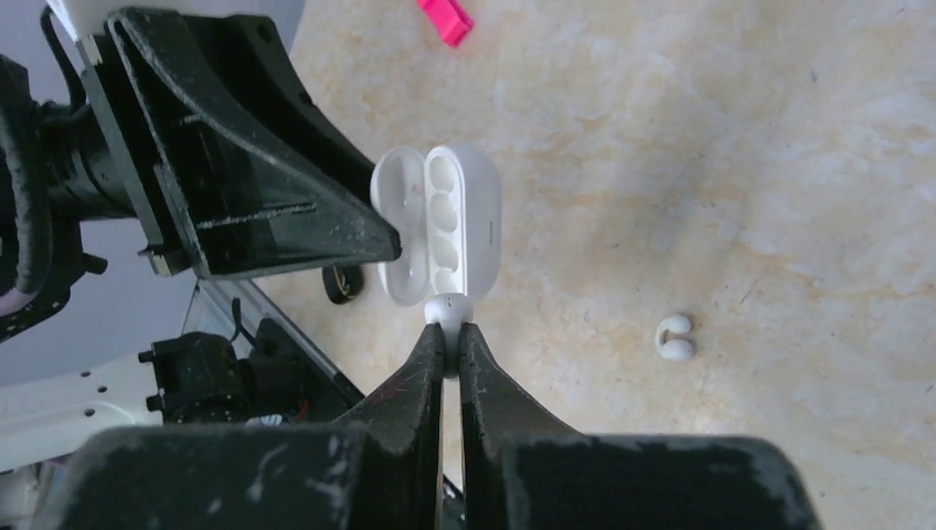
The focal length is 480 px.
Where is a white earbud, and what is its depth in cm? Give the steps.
Position in the image: (673, 350)
Edges: (673, 315), (673, 360)
Size in the image = 360 - 315 = 45 px
Actual size ~ 2.7 cm
Distance from the camera = focal length * actual size / size in the image = 480 * 2.7 / 45 = 28.8 cm
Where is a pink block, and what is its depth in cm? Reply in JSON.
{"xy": [449, 30], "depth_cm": 42.2}
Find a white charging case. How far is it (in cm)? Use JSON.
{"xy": [434, 192], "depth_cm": 18.2}
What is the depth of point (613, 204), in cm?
33.0
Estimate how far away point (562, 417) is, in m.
0.339
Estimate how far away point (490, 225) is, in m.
0.185
